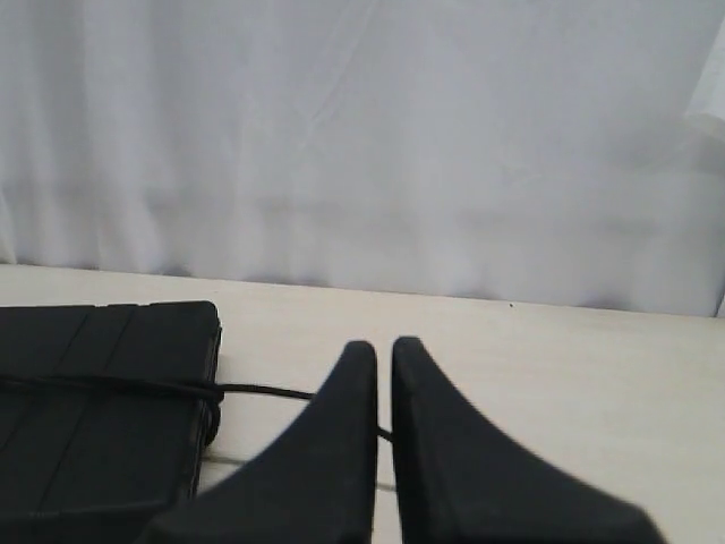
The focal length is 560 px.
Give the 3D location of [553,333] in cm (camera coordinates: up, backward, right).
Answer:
(-10.2, -66.9, 22.9)

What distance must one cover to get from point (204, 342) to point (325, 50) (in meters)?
0.36

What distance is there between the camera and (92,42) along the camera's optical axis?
0.65 meters

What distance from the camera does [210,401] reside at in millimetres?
407

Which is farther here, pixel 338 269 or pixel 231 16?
pixel 338 269

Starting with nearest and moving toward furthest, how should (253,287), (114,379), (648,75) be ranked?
(114,379) → (648,75) → (253,287)

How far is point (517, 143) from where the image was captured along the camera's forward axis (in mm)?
667

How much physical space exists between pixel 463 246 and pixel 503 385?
222 mm

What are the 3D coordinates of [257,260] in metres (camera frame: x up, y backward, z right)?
(-0.016, -0.757, -0.140)

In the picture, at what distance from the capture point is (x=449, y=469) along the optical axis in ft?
0.22

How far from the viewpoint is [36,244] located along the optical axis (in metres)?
0.77

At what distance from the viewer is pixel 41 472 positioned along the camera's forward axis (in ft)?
1.07

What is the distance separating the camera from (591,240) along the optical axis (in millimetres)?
707

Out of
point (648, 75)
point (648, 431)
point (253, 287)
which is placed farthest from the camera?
point (253, 287)

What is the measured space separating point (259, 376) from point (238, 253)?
0.828 ft

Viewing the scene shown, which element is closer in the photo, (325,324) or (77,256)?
(325,324)

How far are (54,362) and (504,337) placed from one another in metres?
0.46

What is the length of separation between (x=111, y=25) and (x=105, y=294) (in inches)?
12.52

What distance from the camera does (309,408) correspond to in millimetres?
87

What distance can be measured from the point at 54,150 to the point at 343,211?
372mm

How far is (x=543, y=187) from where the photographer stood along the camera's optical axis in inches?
27.04

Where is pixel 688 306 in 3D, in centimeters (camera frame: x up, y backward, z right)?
(-7.5, -72.2, 41.9)

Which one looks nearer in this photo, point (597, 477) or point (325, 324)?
point (597, 477)
